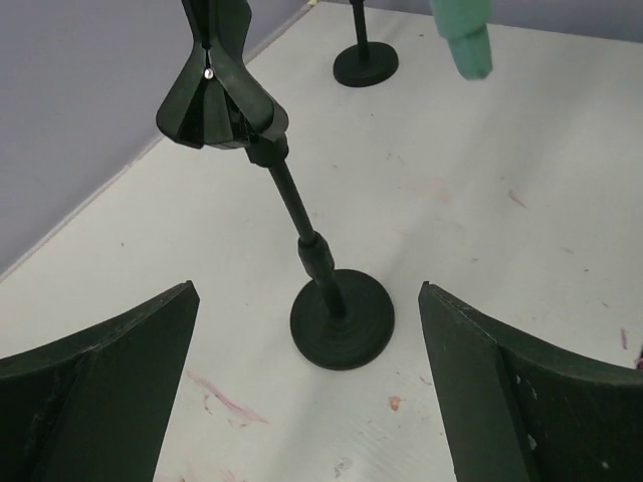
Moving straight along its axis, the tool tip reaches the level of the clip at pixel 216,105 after 6.5 cm.
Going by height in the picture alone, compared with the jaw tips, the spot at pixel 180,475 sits lower.
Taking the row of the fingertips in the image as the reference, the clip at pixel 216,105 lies above it.
